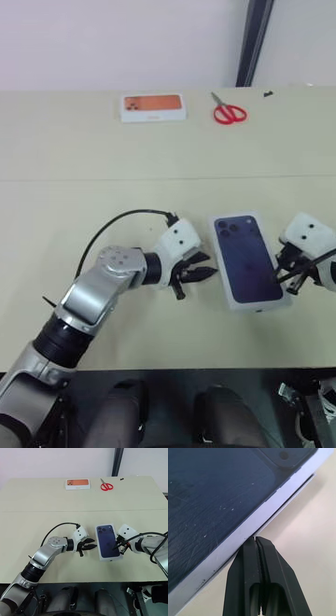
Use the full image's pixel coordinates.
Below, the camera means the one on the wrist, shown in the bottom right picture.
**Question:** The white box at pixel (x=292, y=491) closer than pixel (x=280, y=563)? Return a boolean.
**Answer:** false

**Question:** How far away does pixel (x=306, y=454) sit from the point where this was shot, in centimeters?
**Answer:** 11.5

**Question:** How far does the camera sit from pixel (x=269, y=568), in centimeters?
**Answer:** 6.5

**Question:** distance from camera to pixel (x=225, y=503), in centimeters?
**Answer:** 9.3

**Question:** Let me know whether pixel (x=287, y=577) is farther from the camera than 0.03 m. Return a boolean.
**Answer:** true

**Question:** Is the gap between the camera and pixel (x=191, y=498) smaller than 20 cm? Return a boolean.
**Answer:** true

